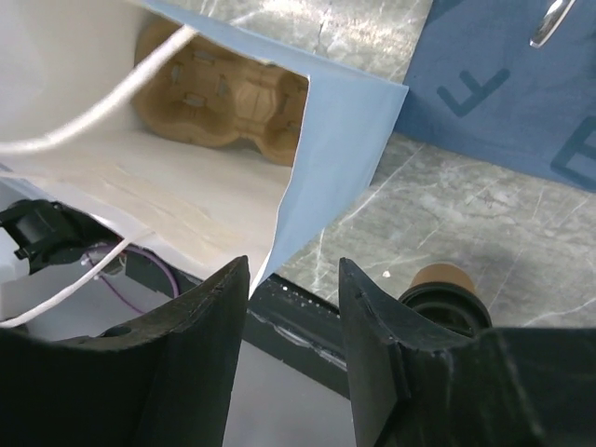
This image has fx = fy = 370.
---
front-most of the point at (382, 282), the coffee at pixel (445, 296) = coffee at pixel (445, 296)
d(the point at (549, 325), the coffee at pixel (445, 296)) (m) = 0.158
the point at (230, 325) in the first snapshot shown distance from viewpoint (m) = 0.118
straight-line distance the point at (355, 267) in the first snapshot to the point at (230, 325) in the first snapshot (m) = 0.048
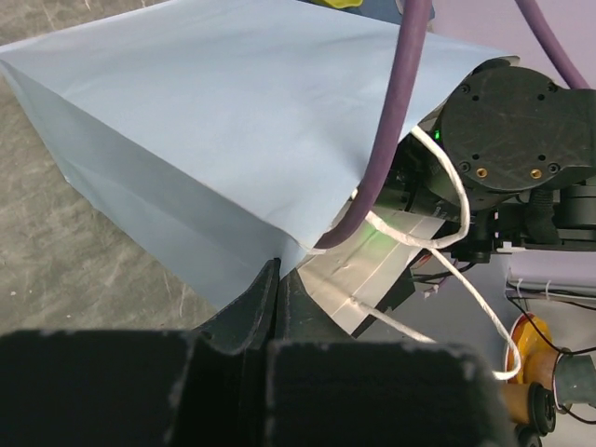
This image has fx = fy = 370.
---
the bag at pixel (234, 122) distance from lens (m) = 0.170
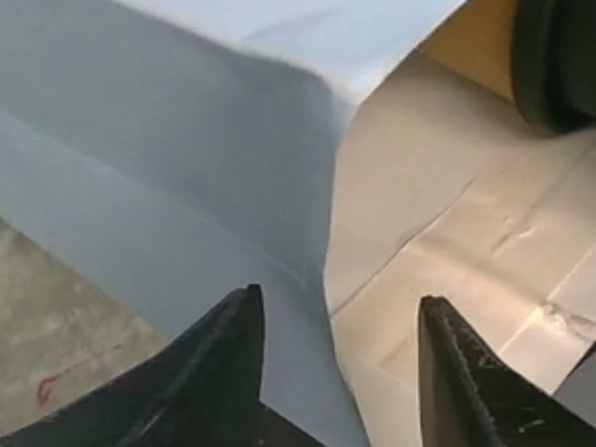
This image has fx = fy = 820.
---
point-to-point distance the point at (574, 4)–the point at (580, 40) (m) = 0.009
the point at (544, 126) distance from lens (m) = 0.220
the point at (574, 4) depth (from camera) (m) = 0.191
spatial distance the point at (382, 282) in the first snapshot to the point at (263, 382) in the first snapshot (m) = 0.259
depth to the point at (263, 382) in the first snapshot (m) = 0.557
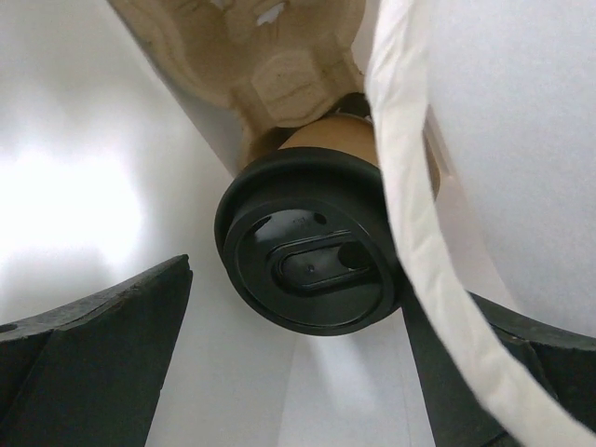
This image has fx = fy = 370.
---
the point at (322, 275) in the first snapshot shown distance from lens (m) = 0.469
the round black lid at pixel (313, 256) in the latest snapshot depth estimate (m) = 0.134
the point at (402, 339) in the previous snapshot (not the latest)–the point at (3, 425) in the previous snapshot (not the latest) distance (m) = 0.205
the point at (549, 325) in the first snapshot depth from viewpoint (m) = 0.385
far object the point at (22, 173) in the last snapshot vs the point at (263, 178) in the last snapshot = point at (22, 173) in the last snapshot
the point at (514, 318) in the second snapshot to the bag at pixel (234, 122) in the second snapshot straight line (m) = 0.870
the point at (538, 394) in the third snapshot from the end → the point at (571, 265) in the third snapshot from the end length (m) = 0.266
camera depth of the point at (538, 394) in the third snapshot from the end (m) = 0.669
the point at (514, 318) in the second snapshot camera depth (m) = 0.817
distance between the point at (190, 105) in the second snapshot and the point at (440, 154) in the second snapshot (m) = 0.122
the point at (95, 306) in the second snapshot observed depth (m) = 0.323
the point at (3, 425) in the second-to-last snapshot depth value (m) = 0.343
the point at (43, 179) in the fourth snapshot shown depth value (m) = 0.191
